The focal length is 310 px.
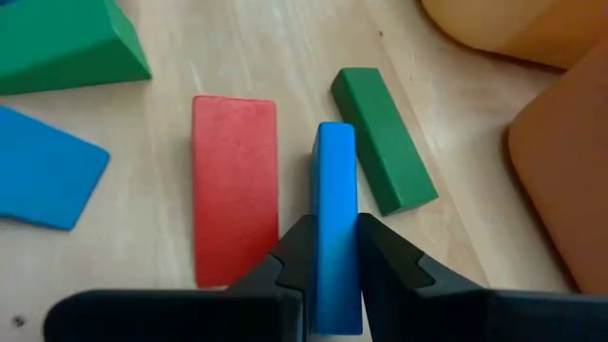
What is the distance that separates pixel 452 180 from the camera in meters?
0.167

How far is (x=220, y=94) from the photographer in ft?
0.451

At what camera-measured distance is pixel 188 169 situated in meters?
0.118

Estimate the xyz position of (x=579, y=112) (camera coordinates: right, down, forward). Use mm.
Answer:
(133, -28, 148)

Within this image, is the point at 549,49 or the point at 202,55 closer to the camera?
the point at 202,55

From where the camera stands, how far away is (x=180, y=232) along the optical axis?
0.354ft

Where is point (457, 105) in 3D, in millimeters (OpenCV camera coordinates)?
(97, -42, 197)

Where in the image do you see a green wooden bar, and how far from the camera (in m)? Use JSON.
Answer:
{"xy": [382, 138], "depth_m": 0.143}

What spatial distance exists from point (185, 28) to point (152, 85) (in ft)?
0.125

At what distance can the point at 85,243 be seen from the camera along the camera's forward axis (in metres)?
0.096

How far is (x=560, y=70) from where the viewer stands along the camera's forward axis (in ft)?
0.895

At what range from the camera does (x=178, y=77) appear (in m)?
0.133

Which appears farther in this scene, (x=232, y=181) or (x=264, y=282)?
(x=232, y=181)

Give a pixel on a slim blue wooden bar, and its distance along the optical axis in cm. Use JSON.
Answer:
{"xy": [334, 171], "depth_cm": 11.1}

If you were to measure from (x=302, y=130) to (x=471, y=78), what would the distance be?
14.7 cm

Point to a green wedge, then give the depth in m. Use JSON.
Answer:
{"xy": [66, 43], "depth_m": 0.104}

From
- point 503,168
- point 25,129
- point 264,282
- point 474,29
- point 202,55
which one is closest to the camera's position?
point 264,282

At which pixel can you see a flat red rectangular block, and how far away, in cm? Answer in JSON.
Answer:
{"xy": [234, 190], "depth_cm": 10.3}

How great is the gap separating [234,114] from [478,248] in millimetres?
134

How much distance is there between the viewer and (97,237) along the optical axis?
0.098 metres

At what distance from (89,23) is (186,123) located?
0.150 ft
